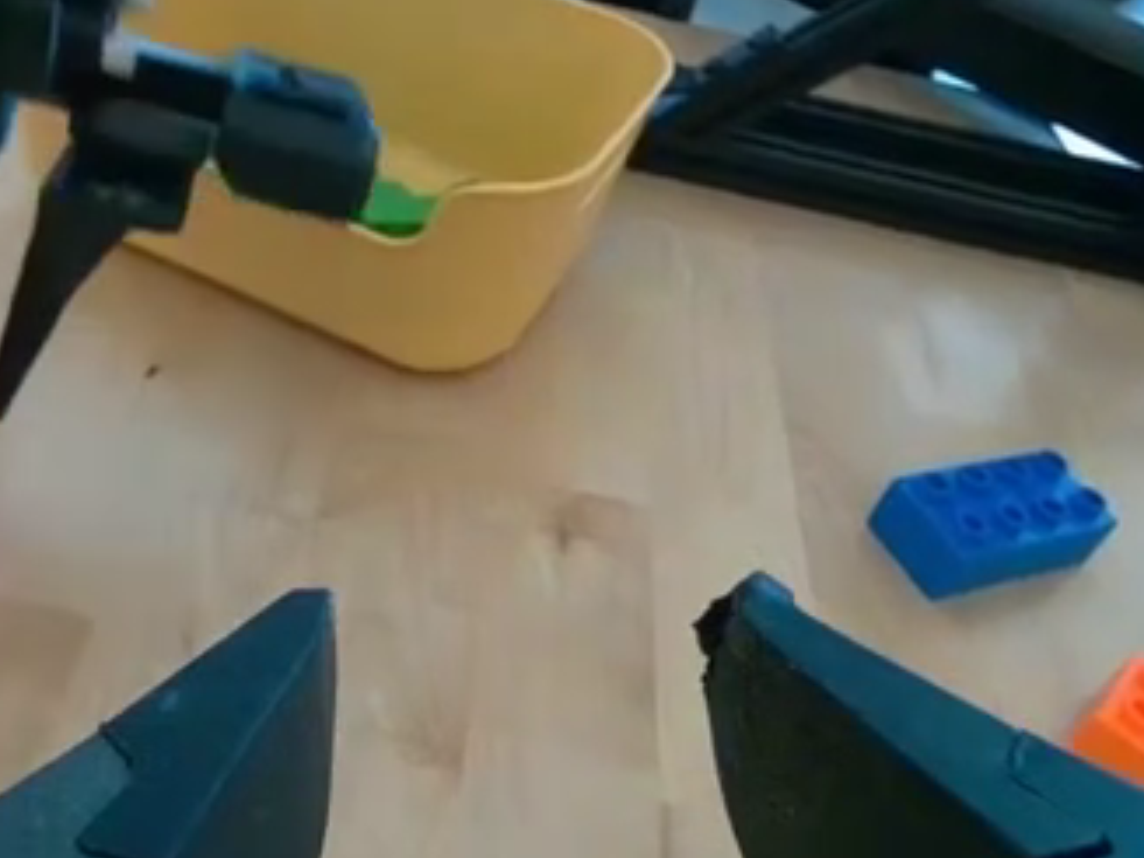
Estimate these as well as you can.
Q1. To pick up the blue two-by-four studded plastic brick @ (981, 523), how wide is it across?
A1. 3.5 cm

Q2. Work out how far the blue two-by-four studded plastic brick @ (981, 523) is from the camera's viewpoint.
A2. 32.2 cm

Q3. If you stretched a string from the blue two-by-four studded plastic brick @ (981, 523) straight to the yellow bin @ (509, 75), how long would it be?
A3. 22.5 cm

